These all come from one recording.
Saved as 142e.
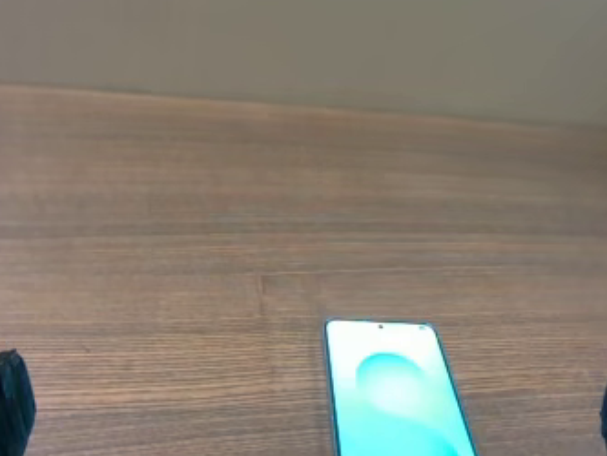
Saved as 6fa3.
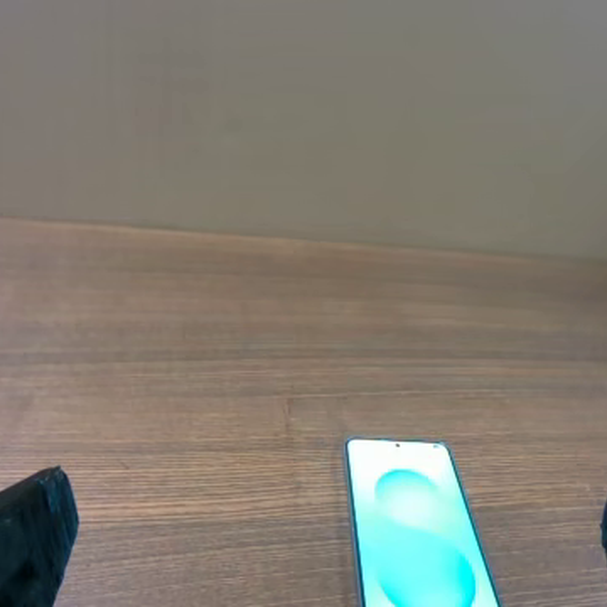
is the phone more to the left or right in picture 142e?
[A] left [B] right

B

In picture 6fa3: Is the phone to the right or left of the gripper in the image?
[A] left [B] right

B

